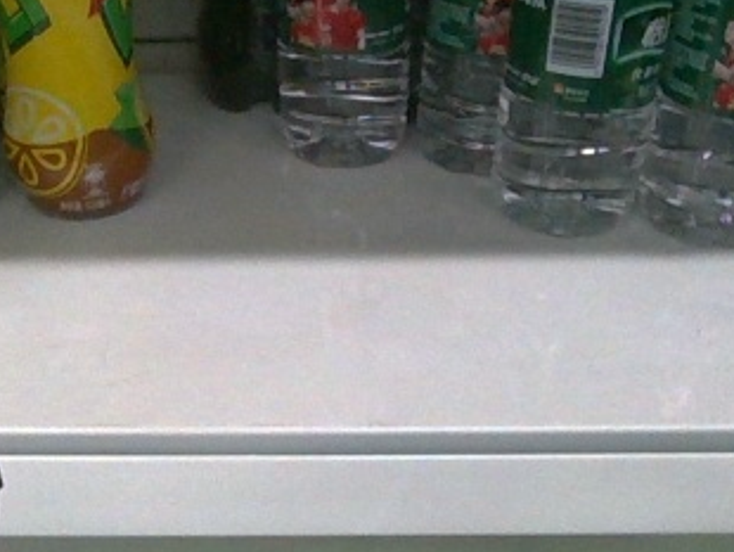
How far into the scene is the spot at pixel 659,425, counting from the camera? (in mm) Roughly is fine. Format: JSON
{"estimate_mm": 323}
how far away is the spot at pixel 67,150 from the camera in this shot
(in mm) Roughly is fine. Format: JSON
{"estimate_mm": 397}
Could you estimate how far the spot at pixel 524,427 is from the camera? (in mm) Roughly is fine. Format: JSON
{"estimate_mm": 319}
